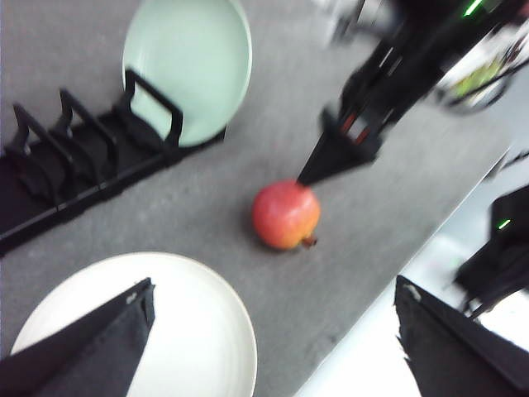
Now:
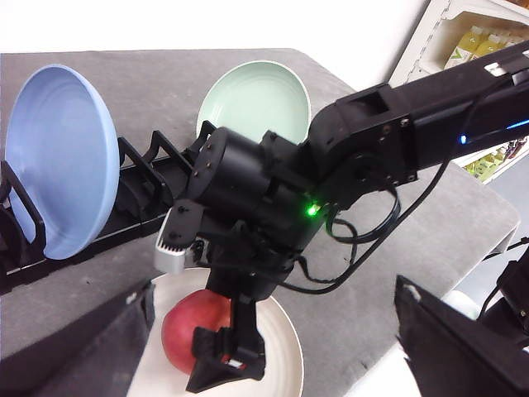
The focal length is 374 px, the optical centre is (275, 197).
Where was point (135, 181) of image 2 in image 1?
[48, 157]
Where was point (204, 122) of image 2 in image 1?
[127, 72]
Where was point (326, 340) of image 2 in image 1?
[289, 316]
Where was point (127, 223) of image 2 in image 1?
[41, 209]
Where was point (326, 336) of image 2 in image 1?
[288, 311]
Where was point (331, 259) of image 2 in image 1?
hidden
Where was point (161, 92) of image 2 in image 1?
[84, 36]
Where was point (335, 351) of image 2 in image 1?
[299, 328]
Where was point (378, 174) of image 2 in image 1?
moved
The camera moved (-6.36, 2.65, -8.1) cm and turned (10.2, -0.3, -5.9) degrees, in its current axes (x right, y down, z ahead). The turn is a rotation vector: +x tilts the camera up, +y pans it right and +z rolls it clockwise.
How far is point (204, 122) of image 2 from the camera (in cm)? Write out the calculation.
In image 1: (127, 72)
Lens distortion: small
Corrected for the turn = (127, 72) rotated by (-10.2, 0.3, 5.9) degrees = (145, 129)
Disparity in x = 145 - 204 = -59 px
Pixels from centre = 145 - 275 = -130 px
Depth = (focal length * move right - pixels from centre * move ahead) / disparity = (374 * (-6.36) - (-130) * (-8.1)) / (-59) = (-2378.64 - 1053) / (-59) = -3431.64 / (-59) = 58.2 cm
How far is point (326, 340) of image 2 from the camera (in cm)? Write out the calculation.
In image 1: (289, 316)
Lens distortion: small
Corrected for the turn = (289, 316) rotated by (-10.2, 0.3, 5.9) degrees = (275, 396)
Disparity in y = 396 - 340 = 56 px
Pixels from centre = 396 - 197 = 199 px
Depth = (focal length * move down - pixels from centre * move ahead) / disparity = (374 * 2.65 - 199 * (-8.1)) / 56 = (991.1 - (-1611.9)) / 56 = 2603 / 56 = 46.5 cm
